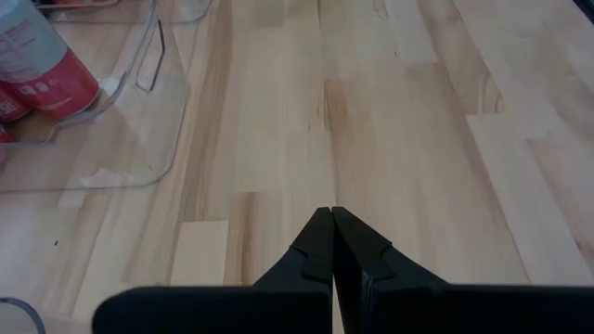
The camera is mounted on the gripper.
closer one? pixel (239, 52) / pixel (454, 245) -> pixel (454, 245)
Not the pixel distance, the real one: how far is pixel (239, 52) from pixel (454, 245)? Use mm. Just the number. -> 314
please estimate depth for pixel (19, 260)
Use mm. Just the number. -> 247
